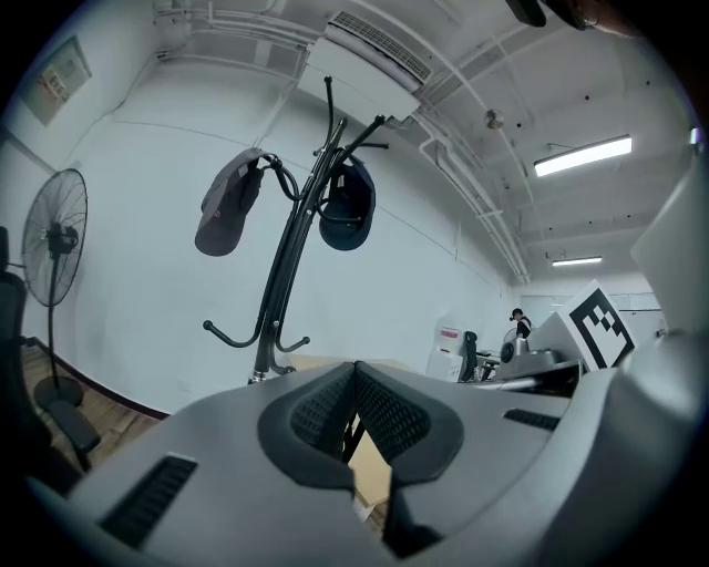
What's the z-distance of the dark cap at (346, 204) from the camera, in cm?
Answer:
45.5
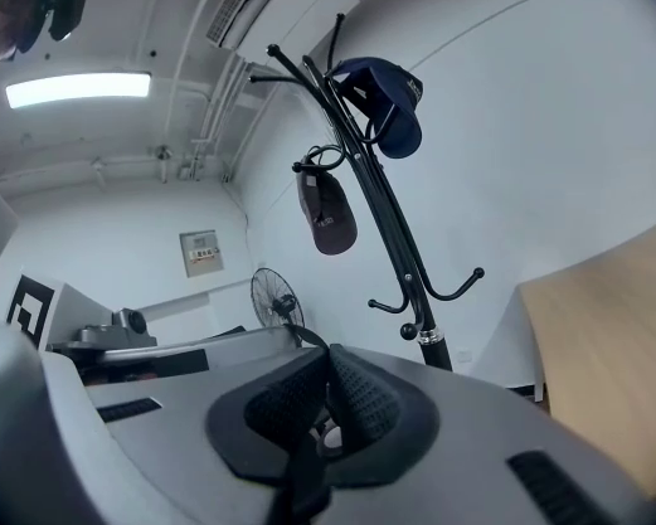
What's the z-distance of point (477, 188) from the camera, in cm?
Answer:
81.7
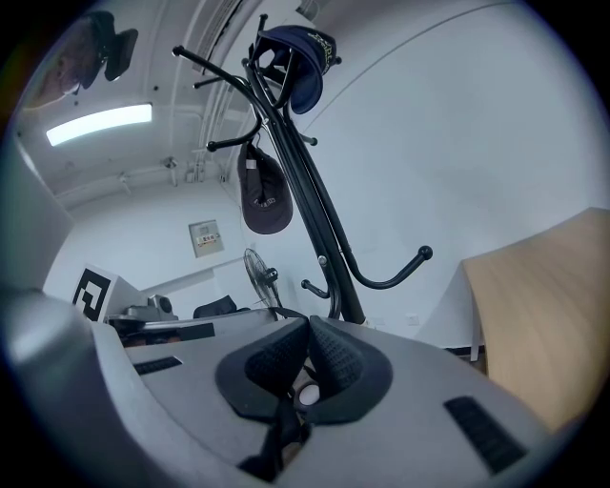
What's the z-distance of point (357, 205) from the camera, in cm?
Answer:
101.2
